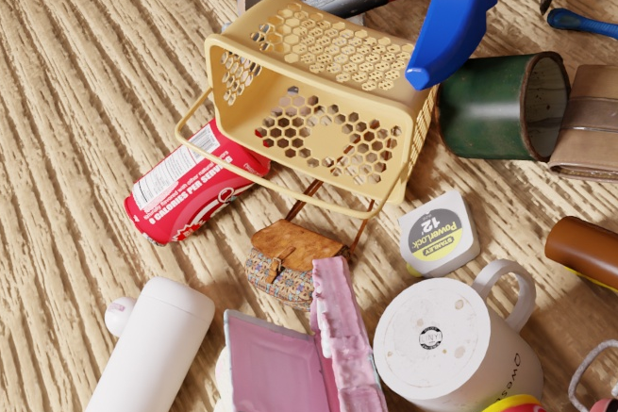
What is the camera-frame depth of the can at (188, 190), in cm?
85.2
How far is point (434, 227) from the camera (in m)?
0.69
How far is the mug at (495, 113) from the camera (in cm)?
69.5
